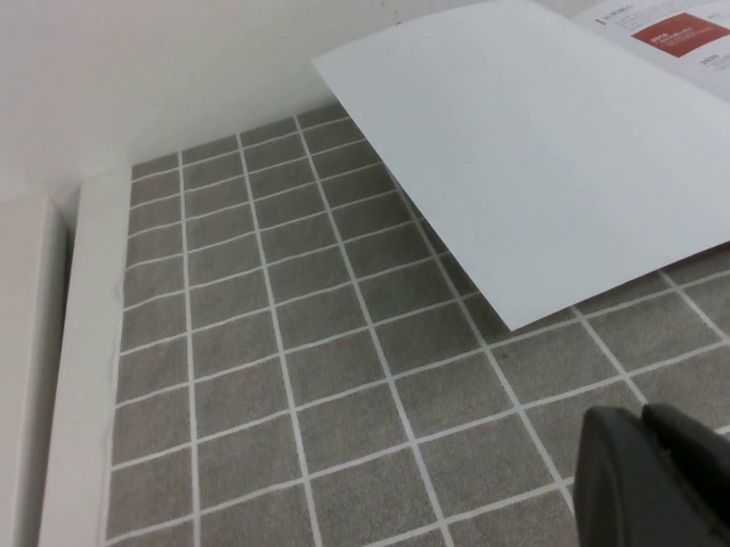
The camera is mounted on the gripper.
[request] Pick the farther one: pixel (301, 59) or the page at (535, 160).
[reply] Pixel (301, 59)
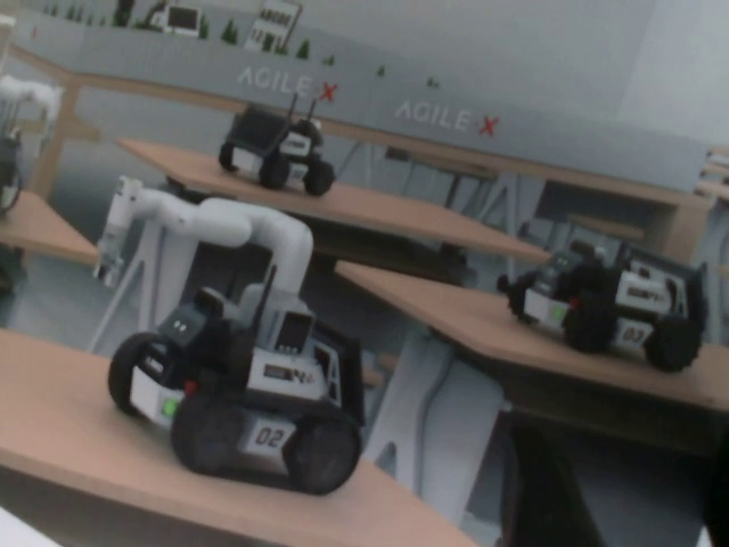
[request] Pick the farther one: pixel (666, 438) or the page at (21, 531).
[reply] The page at (21, 531)
